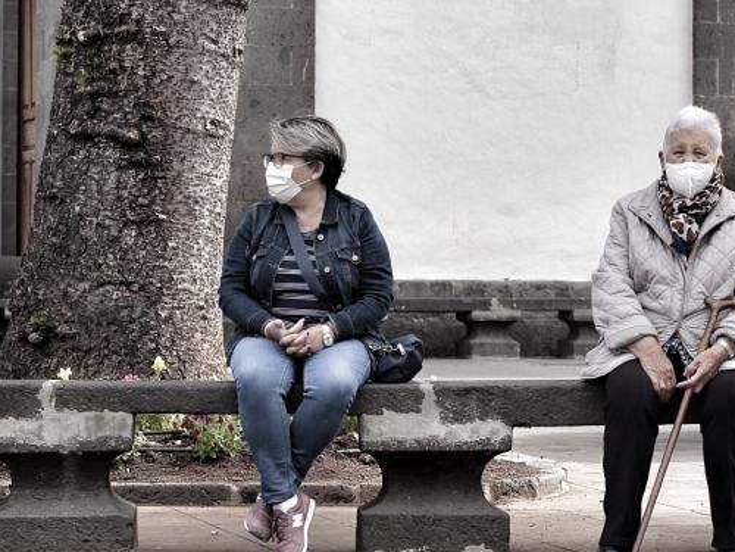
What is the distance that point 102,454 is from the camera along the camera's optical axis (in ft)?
22.8

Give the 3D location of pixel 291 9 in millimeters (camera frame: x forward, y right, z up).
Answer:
(16780, -632, 2224)

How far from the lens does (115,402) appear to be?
6922 millimetres

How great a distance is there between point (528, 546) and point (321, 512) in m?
1.29

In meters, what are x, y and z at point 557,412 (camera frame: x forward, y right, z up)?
(7.08, 0.66, -0.48)

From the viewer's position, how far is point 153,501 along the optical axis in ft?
28.8

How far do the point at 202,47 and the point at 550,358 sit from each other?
8.93 m

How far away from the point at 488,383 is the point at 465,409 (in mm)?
144

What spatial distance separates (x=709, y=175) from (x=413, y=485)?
149cm

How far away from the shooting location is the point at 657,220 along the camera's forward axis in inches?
279

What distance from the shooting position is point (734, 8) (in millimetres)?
18045

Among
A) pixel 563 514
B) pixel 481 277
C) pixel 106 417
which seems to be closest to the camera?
pixel 106 417

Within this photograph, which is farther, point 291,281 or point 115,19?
point 115,19

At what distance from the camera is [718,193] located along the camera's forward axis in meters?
7.11

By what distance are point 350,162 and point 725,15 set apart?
12.2 feet

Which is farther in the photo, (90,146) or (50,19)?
(50,19)

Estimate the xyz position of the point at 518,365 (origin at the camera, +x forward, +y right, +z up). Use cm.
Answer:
(1694, 126, -75)

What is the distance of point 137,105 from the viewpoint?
30.2ft

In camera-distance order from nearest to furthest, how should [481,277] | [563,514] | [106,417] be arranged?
[106,417], [563,514], [481,277]

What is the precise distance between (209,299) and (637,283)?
2845mm

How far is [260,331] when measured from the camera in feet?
23.0

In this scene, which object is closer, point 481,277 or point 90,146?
point 90,146

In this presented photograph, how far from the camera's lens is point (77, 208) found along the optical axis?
30.3ft
